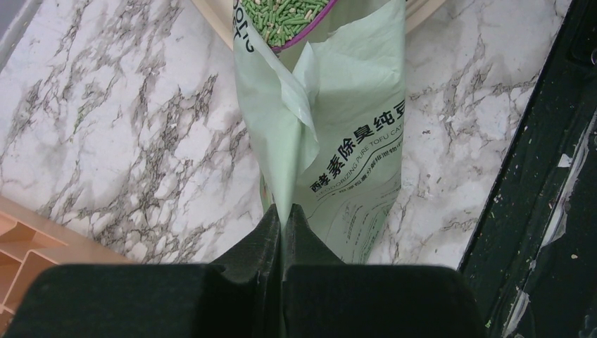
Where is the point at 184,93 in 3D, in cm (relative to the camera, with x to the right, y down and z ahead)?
(-16.1, -10.9, 42.0)

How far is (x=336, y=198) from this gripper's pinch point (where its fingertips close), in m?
0.05

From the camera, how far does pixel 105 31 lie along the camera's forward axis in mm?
453

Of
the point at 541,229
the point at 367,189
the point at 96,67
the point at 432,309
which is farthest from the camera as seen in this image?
the point at 96,67

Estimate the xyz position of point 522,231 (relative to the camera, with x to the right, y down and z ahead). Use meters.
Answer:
(0.250, 0.066, 0.340)

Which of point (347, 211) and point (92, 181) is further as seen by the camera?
point (92, 181)

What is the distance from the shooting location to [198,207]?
39.3 cm

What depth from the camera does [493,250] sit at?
13.46 inches

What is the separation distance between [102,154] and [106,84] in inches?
4.11

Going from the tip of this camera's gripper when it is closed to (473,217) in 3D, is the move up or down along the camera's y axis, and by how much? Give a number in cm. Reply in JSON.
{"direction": "down", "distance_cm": 3.3}

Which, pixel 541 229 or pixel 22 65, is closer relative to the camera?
pixel 541 229

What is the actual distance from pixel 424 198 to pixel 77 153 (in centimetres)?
47.1

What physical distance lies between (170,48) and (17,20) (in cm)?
27.1

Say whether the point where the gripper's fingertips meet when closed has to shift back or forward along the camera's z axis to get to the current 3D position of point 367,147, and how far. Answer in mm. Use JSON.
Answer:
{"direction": "forward", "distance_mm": 27}

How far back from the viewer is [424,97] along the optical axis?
37.7cm

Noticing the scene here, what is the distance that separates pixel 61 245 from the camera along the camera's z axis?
36.2 centimetres

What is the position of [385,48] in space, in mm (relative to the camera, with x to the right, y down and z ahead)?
(41, -61, 150)

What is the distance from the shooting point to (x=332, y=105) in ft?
0.50

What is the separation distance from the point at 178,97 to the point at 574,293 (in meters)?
0.53

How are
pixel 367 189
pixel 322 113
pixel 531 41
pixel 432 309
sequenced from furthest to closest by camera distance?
pixel 531 41, pixel 367 189, pixel 322 113, pixel 432 309

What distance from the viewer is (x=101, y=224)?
1.336ft

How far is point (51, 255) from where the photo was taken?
318mm

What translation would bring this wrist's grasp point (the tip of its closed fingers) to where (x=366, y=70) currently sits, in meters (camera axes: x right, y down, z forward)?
(0.039, -0.069, 0.002)

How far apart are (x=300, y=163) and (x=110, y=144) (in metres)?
0.40

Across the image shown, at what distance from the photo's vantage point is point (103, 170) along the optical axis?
1.373 feet

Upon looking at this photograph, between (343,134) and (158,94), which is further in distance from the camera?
(158,94)

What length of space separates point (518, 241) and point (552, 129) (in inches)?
5.42
